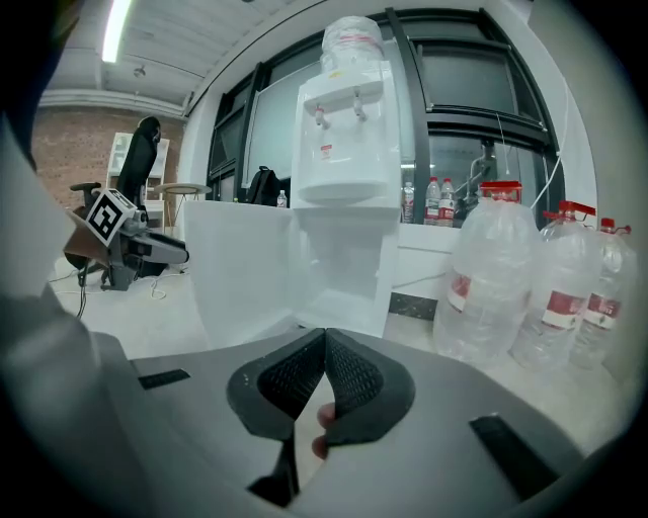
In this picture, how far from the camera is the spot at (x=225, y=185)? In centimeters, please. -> 181.9 cm
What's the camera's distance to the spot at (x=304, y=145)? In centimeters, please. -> 39.3 cm
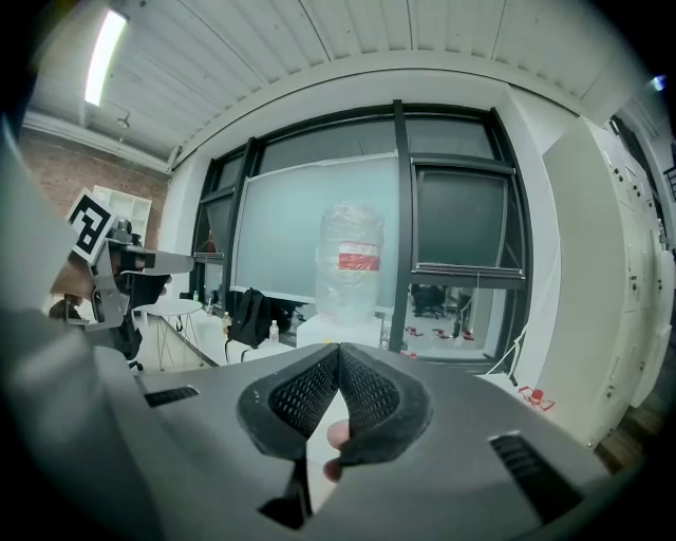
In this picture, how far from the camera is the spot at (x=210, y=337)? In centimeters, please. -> 117.2 cm
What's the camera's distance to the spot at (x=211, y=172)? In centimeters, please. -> 186.1 cm
